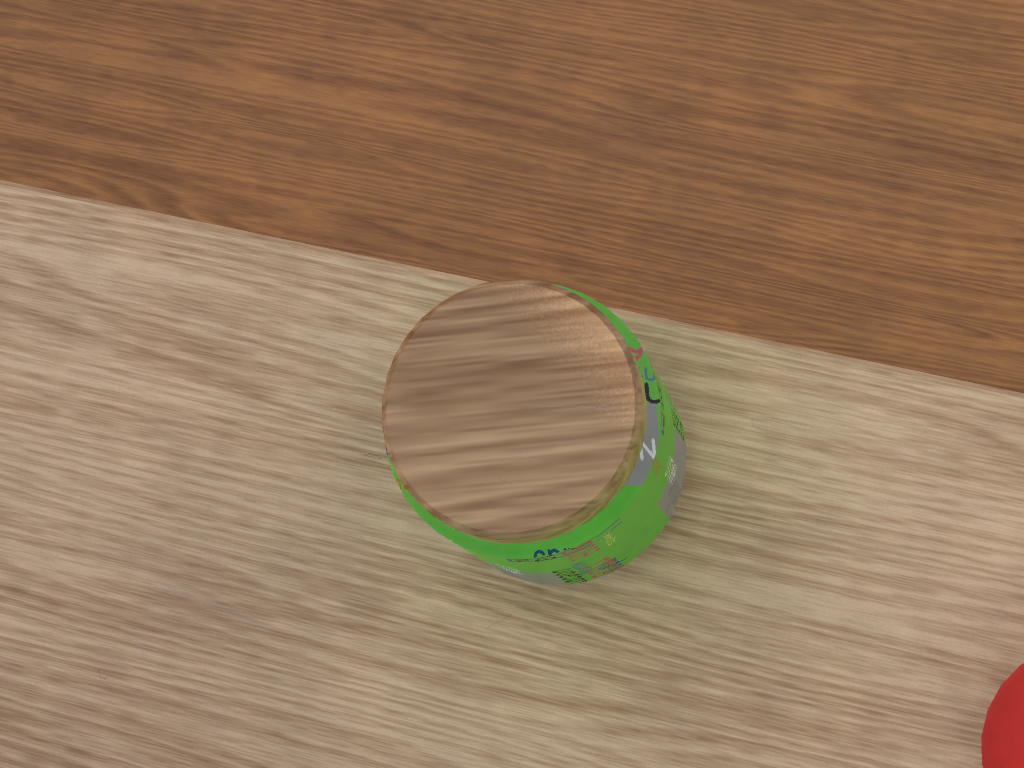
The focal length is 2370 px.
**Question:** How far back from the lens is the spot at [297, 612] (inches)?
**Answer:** 32.4 inches.

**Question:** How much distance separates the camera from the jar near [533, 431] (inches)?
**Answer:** 28.1 inches.

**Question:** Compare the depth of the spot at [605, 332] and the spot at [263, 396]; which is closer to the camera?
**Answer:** The spot at [605, 332].

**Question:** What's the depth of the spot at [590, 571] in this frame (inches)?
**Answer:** 30.8 inches.

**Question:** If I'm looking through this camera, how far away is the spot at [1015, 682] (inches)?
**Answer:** 28.9 inches.

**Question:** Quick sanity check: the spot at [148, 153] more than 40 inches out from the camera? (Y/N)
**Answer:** Y.

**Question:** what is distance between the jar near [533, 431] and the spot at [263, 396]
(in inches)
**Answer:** 6.2 inches.

